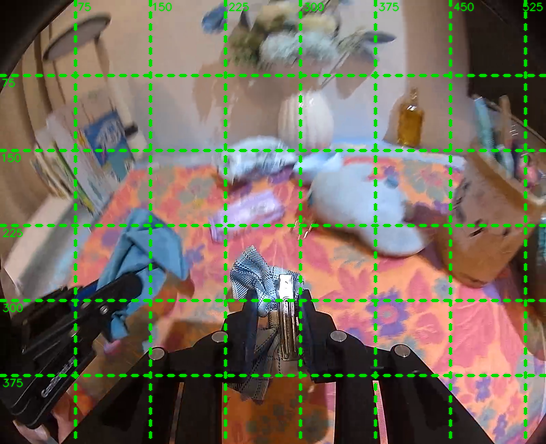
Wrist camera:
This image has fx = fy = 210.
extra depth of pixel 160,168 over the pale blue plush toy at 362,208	211 mm
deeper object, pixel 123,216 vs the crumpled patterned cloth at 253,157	pixel 123,216
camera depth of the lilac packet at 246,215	223 mm
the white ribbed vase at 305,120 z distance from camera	266 mm
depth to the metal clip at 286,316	107 mm
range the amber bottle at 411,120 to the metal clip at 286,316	420 mm
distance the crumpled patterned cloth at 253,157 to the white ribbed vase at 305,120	96 mm
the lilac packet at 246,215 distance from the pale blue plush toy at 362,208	119 mm
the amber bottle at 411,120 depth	293 mm
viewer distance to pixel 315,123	269 mm
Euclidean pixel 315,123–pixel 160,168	332 mm
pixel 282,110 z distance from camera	275 mm
